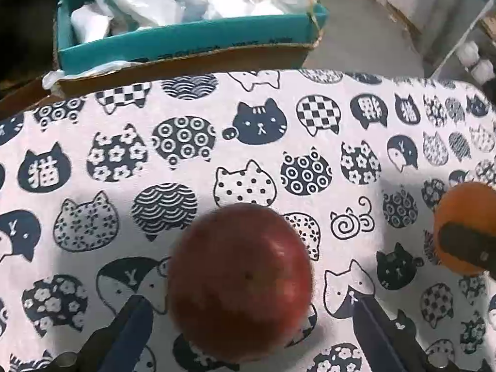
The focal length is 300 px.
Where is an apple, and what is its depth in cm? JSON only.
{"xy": [240, 282], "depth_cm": 11.5}
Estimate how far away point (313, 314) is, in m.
0.178
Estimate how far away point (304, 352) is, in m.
0.168
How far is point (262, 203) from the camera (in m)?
0.195
